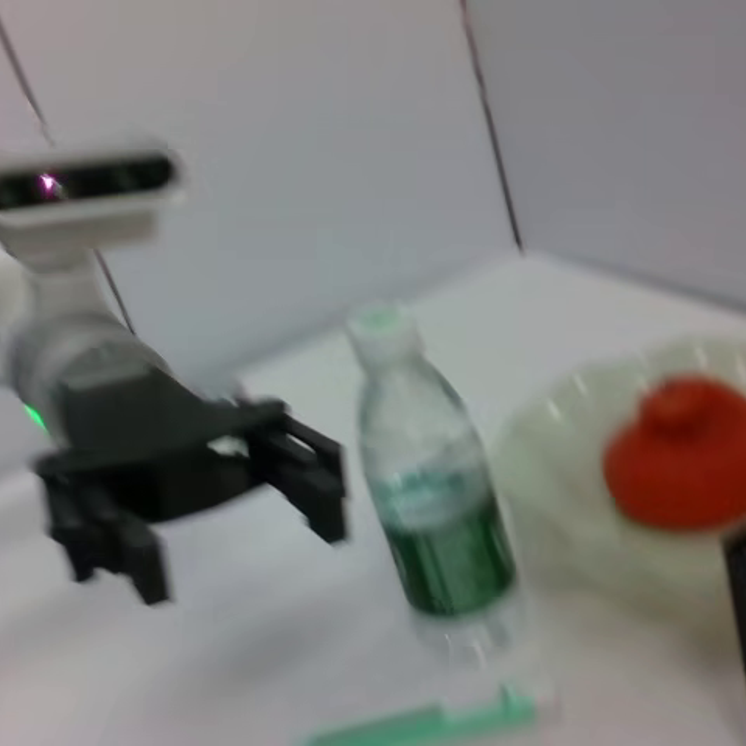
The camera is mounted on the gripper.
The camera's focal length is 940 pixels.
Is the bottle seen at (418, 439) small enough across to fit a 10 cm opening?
Yes.
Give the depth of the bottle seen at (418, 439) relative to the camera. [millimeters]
436
